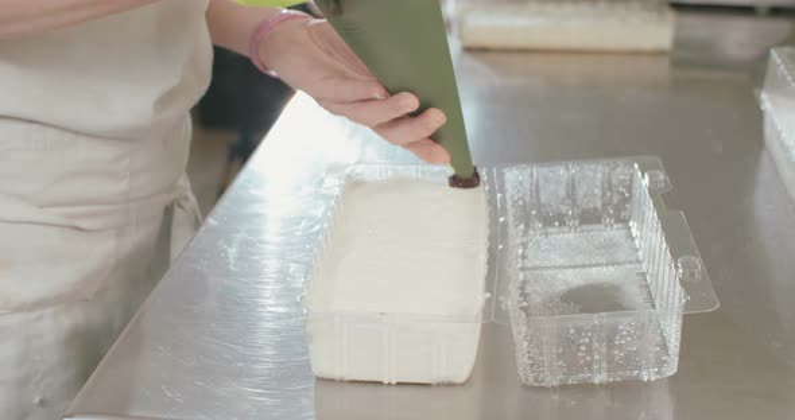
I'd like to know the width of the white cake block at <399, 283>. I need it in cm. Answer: 10.6 cm
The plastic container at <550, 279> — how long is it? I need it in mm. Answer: 261 mm
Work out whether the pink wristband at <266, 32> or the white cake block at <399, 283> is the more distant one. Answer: the pink wristband
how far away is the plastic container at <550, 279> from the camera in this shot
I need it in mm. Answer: 982 mm
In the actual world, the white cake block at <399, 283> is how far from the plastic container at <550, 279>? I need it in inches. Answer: 5.0 in
